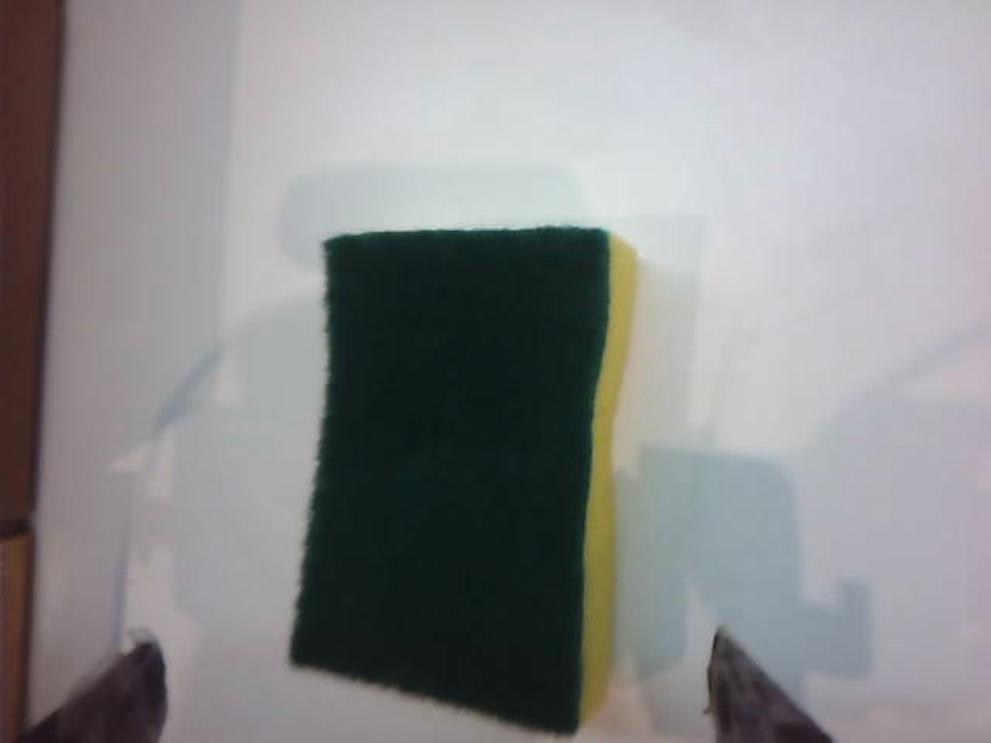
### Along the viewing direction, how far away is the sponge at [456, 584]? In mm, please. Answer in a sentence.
From the viewpoint of this photo, the sponge is 158 millimeters away.

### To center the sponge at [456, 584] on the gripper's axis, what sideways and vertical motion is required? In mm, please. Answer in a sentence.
The alignment correction needed for the sponge at [456, 584] in the gripper frame is 3 millimeters left and 42 millimeters down.

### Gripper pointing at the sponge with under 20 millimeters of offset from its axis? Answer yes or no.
No.

